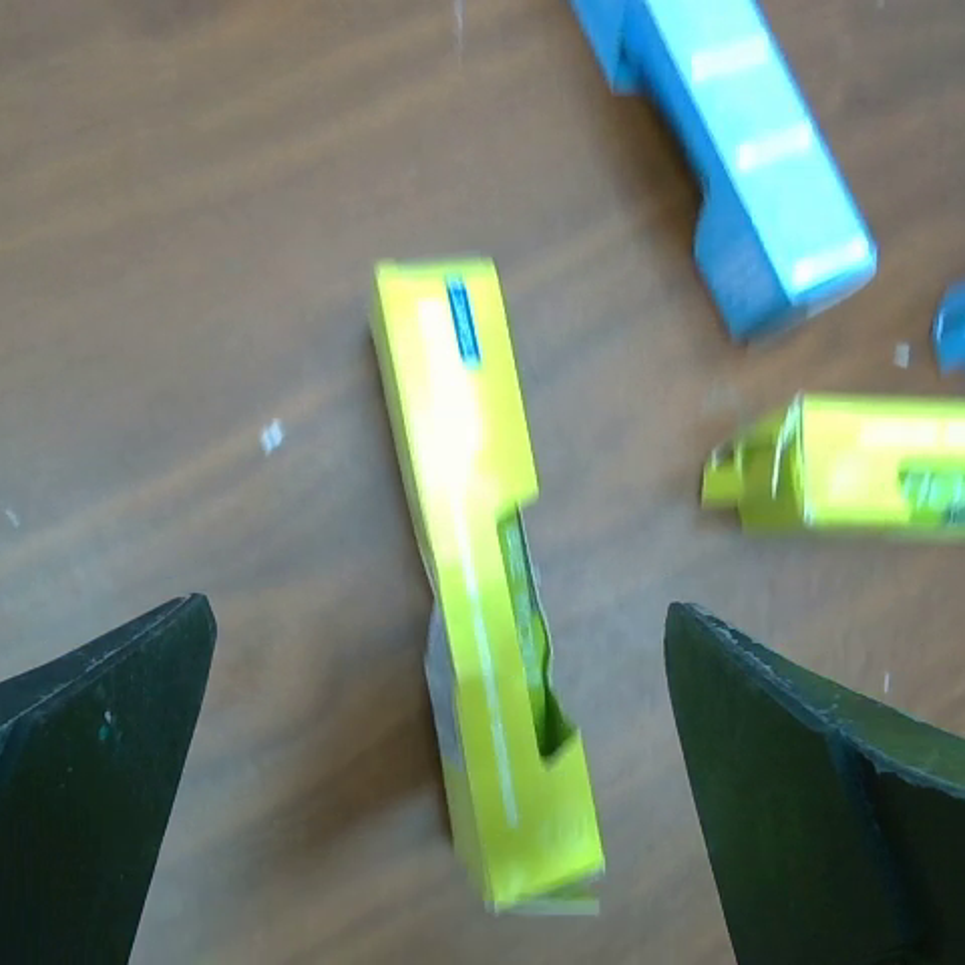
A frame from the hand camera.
[request] Judging by the photo, is the light blue carton near (785, 246) more to the left or more to the right than the yellow carton near (951, 467)?
[reply] left
[request] Starting from the light blue carton near (785, 246), which way in the image do you go to reach the yellow carton near (951, 467): up or down?
[reply] down
